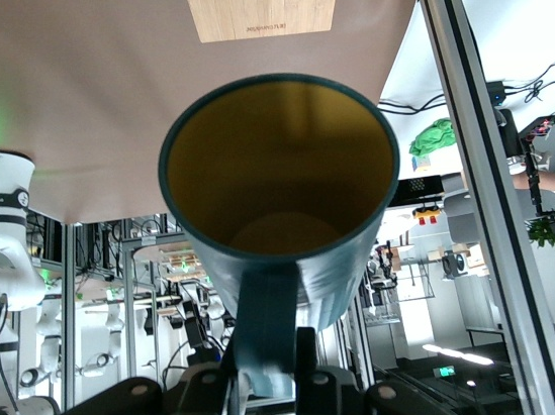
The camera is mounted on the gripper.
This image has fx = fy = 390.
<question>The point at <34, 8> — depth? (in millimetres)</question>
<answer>roughly 625 mm</answer>
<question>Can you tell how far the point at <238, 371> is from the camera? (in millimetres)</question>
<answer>roughly 126 mm</answer>
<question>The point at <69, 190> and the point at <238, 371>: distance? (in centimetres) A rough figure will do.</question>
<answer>roughly 140 cm</answer>
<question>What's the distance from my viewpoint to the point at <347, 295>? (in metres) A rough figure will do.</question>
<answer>roughly 0.16 m</answer>
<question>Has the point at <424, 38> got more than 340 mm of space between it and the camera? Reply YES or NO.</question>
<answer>YES</answer>
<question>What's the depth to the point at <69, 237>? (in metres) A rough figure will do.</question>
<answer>roughly 1.88 m</answer>
